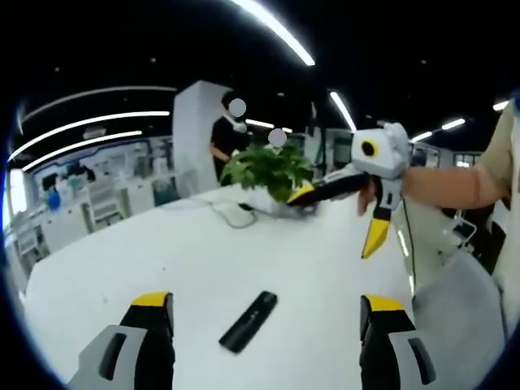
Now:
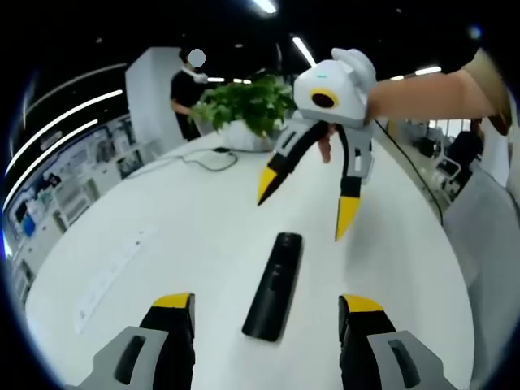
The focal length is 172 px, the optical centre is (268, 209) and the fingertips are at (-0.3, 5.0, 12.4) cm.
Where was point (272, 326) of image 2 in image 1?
[238, 344]
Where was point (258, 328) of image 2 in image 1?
[230, 343]
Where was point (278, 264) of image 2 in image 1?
[255, 311]
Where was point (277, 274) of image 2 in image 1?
[252, 316]
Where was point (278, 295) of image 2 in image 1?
[248, 328]
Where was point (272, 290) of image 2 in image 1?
[245, 324]
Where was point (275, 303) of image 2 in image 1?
[245, 332]
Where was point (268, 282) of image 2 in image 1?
[245, 320]
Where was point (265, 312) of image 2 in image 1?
[237, 335]
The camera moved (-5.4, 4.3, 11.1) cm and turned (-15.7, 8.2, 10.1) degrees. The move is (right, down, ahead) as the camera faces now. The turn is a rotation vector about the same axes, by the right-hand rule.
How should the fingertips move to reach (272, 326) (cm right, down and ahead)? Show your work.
Match in image 1: (238, 344)
Lens distortion: too large to triangulate
Estimated depth ≈ 14.7 cm
Right of the camera ≈ 0.4 cm
Down from the camera ≈ 12.0 cm
From the fingertips = (right, down, depth) - fingertips = (0.4, 12.0, 14.7) - (-0.3, 5.0, 12.4) = (0.7, 7.0, 2.3) cm
If I closed now, would that point be between the fingertips? no
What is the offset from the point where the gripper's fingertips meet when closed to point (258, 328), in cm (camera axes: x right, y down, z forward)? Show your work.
Match in image 1: (230, 343)
Lens distortion: too large to triangulate
Estimated depth ≈ 14.6 cm
Right of the camera ≈ -1.0 cm
Down from the camera ≈ 12.3 cm
From the fingertips = (right, down, depth) - fingertips = (-1.0, 12.3, 14.6) - (-0.3, 5.0, 12.4) = (-0.7, 7.3, 2.2) cm
If I closed now, would that point be between the fingertips? no
